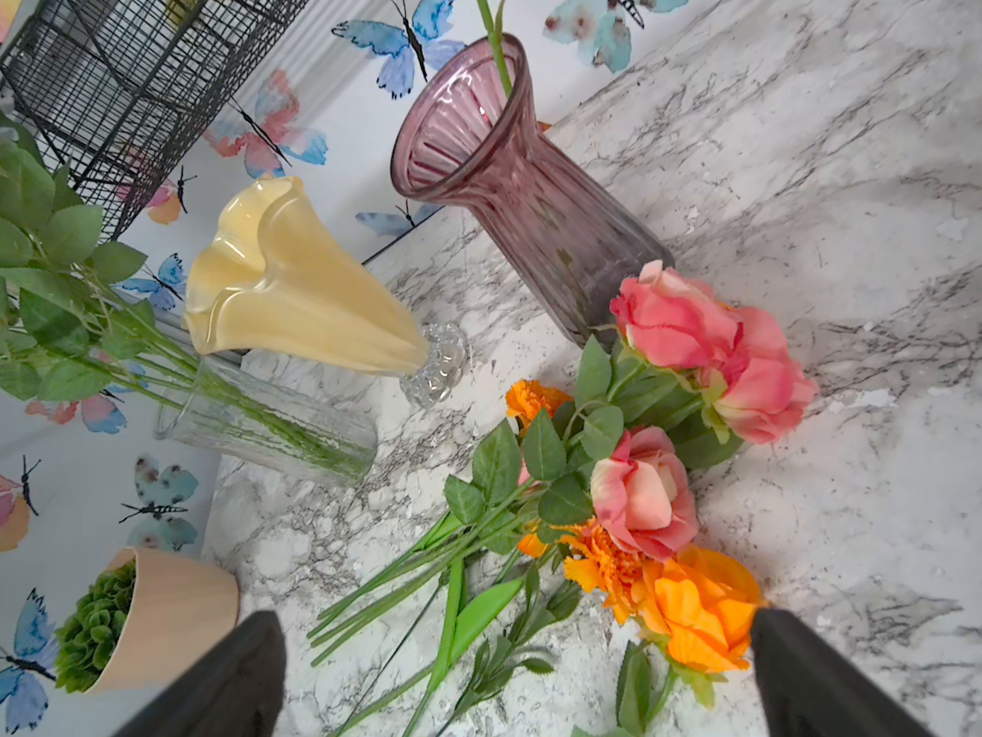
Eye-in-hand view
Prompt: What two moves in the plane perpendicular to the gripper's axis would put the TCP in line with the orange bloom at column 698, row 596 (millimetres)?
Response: 98 millimeters to the right, 131 millimeters down.

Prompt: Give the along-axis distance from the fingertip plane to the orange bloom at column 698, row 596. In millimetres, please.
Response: ~120 millimeters.

